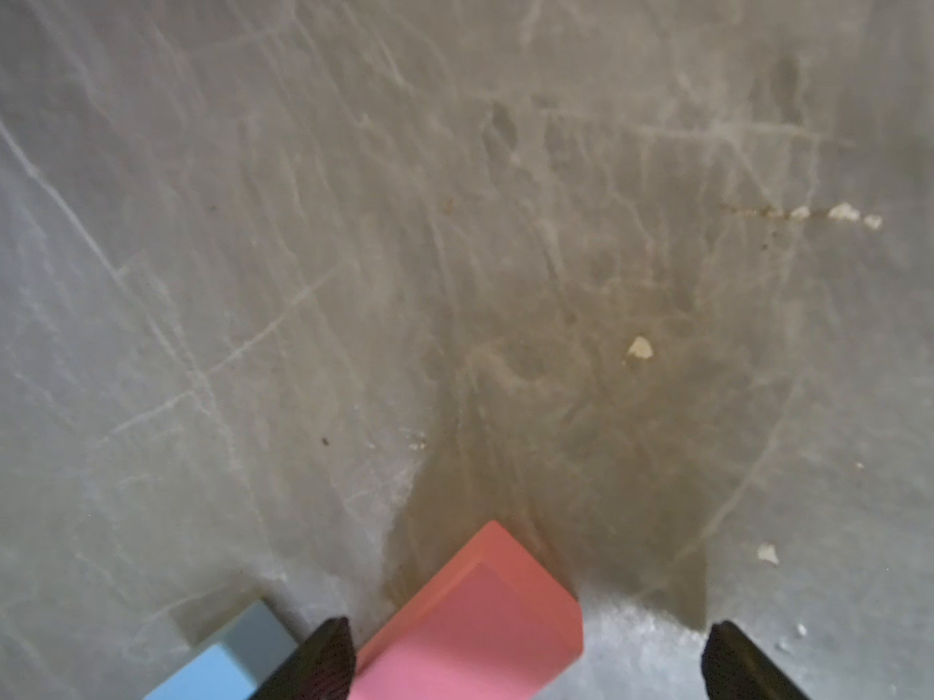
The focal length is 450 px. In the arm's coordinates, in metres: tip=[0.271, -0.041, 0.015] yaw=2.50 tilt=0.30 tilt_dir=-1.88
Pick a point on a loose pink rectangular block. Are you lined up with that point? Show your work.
Loose pink rectangular block: pixel (457, 672)
Spot straight below the gripper: (519, 646)
Offset right in the picture ~ -0.013 m
Offset up in the picture ~ -0.005 m
Picture right, in the arm's axes = (cos(yaw), sin(yaw)) = (cos(2.50), sin(2.50)) = (-0.801, 0.598)
Picture up, in the arm's axes = (-sin(yaw), cos(yaw)) = (-0.598, -0.801)
Move = offset right * picture right + offset up * picture up = -0.013 * (-0.801, 0.598) + (-0.005) * (-0.598, -0.801) = (0.013, -0.004) m
Target = tip + move = (0.271, -0.041) + (0.013, -0.004) = (0.284, -0.045) m
Distance to move = sqrt(0.013**2 + (-0.004)**2) = 0.014 m
Lined up (within 0.02 m)? 0.014 < 0.02, so yes
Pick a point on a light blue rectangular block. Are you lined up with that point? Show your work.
Light blue rectangular block: pixel (204, 691)
Spot straight below the gripper: (519, 646)
Offset right in the picture ~ -0.072 m
Offset up in the picture ~ -0.015 m
Picture right, in the arm's axes = (cos(yaw), sin(yaw)) = (cos(2.50), sin(2.50)) = (-0.801, 0.598)
Picture up, in the arm's axes = (-sin(yaw), cos(yaw)) = (-0.598, -0.801)
Move = offset right * picture right + offset up * picture up = -0.072 * (-0.801, 0.598) + (-0.015) * (-0.598, -0.801) = (0.067, -0.031) m
Target = tip + move = (0.271, -0.041) + (0.067, -0.031) = (0.338, -0.072) m
Distance to move = sqrt(0.067**2 + (-0.031)**2) = 0.074 m
Lined up (within 0.02 m)? 0.074 >= 0.02, so no
